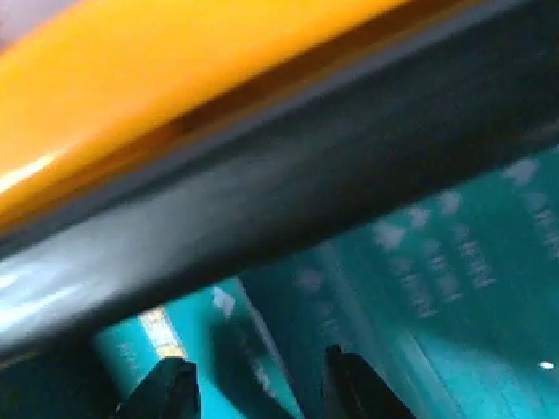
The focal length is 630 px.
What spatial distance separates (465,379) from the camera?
106 millimetres

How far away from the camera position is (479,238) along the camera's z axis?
97 millimetres

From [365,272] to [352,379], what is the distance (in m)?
0.025

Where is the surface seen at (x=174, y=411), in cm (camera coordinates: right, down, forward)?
(-1.2, 2.4, 7.5)

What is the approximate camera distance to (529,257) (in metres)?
0.097

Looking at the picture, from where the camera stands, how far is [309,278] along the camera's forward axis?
10.3 centimetres

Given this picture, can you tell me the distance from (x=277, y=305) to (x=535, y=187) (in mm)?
44

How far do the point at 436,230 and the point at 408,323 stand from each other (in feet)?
0.055

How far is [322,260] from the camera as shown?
10.2cm

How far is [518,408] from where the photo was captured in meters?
0.106

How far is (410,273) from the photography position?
101mm

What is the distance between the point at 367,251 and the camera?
0.101m

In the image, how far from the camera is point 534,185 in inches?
3.64

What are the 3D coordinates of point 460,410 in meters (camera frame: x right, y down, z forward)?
(0.030, 0.033, 0.107)

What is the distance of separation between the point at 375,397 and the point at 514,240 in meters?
0.036

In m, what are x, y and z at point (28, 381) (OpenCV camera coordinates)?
(-0.042, 0.028, 0.104)
